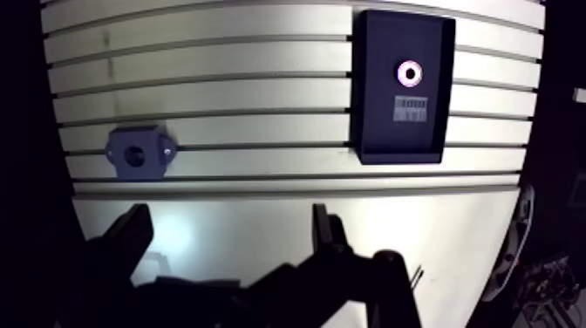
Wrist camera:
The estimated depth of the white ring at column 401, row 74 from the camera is 41 cm.
